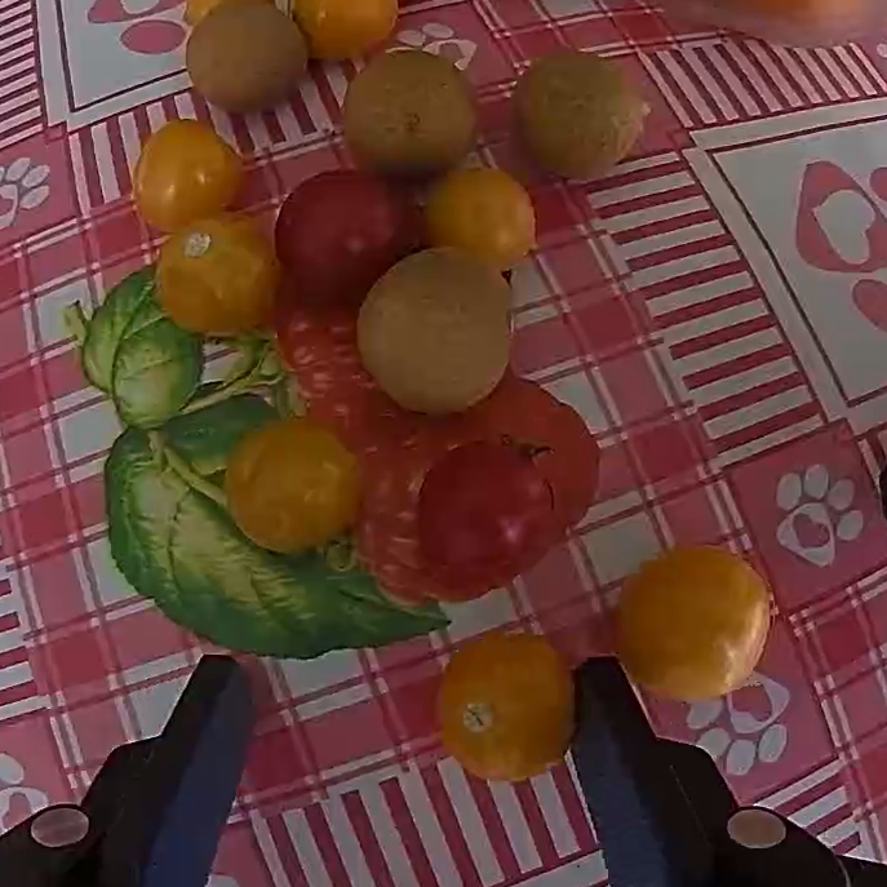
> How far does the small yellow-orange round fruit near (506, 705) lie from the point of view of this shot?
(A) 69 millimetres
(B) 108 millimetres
(B)
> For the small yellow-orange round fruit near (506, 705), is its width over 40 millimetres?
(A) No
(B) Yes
(A)
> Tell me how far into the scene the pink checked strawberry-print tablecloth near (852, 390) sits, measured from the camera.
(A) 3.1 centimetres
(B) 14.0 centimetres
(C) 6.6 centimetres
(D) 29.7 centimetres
(B)
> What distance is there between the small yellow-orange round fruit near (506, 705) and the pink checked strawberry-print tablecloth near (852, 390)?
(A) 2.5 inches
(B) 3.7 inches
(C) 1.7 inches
(B)
